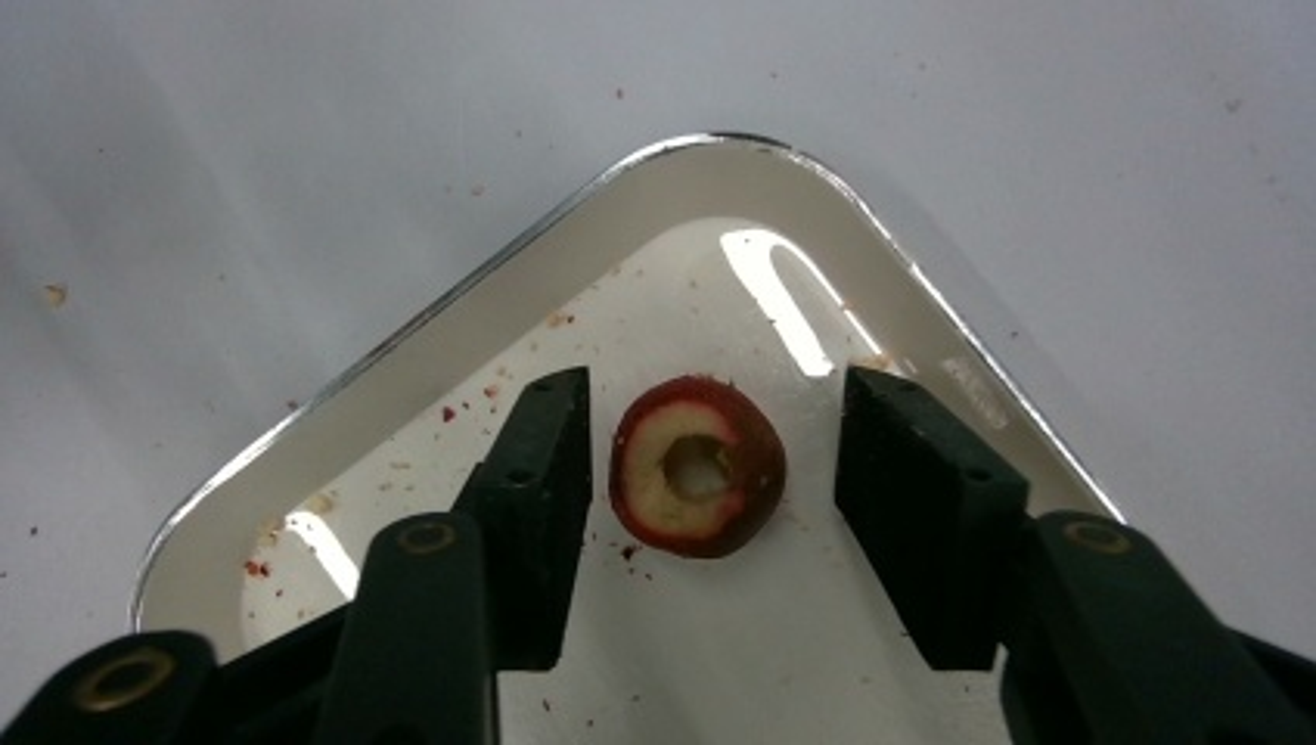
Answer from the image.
What width must the gripper clear to close on the red cored fruit slice located at x=696, y=476 in cm? Answer in a sentence.
The breadth of the red cored fruit slice located at x=696, y=476 is about 2.7 centimetres.
How do the tray located at x=718, y=268 and the red cored fruit slice located at x=696, y=476 compare, which is closer to the camera? Answer in a sentence.
Between the tray located at x=718, y=268 and the red cored fruit slice located at x=696, y=476, the lens is nearest to the red cored fruit slice.
How far does the tray located at x=718, y=268 sit from the red cored fruit slice located at x=696, y=476 in cm? Answer in a sentence.
From the red cored fruit slice located at x=696, y=476 to the tray located at x=718, y=268 it is 4.1 centimetres.
